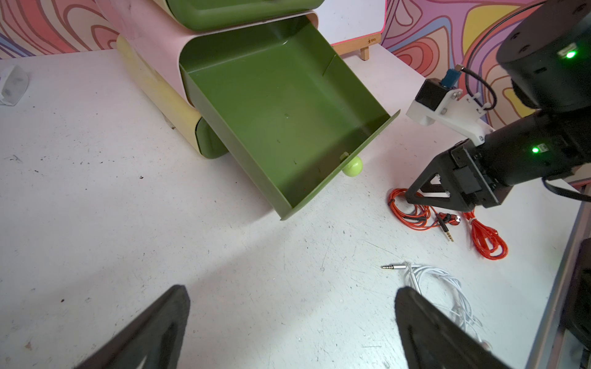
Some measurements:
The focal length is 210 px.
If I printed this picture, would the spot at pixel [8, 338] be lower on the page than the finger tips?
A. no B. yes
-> B. yes
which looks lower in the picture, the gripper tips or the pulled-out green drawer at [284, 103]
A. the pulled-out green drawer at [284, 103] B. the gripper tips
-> B. the gripper tips
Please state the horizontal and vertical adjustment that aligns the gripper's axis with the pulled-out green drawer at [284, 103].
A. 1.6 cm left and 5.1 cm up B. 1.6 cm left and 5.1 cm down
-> A. 1.6 cm left and 5.1 cm up
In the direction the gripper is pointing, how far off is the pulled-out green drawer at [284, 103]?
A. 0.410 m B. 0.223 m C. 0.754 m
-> B. 0.223 m
